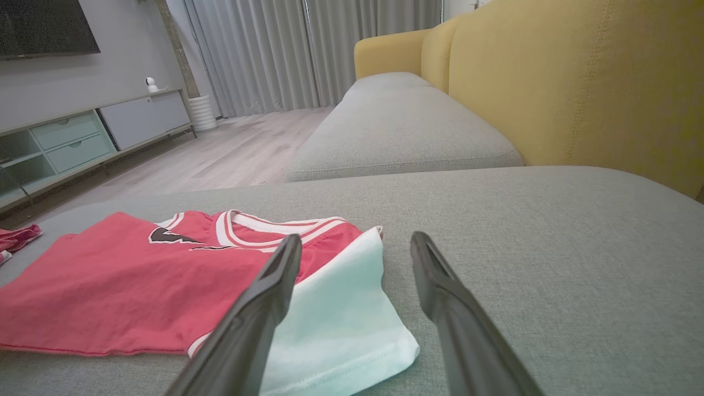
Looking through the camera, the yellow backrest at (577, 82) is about 449 millimeters away.
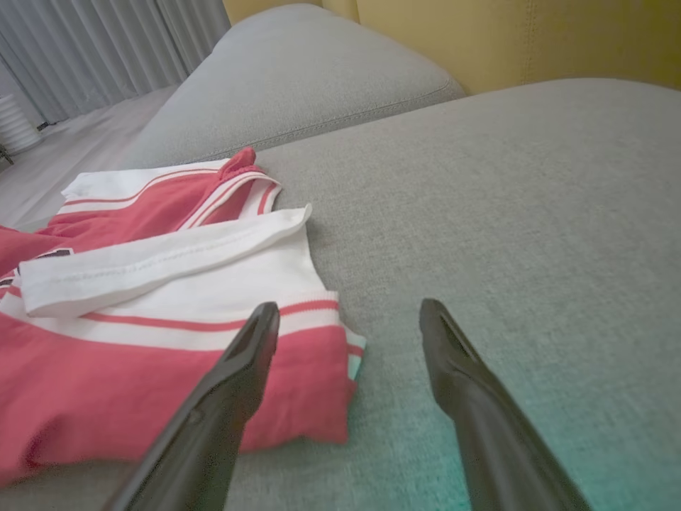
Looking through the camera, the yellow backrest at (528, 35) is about 425 millimeters away.
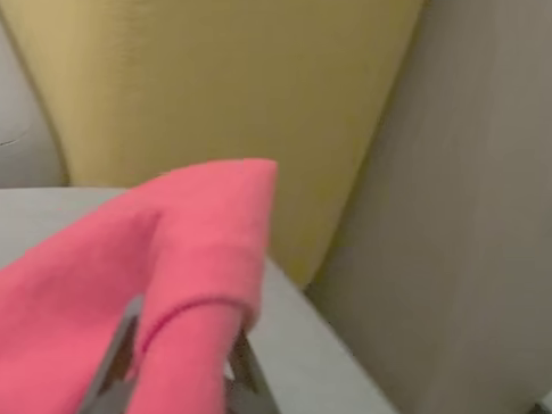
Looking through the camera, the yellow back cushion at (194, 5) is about 448 millimeters away.
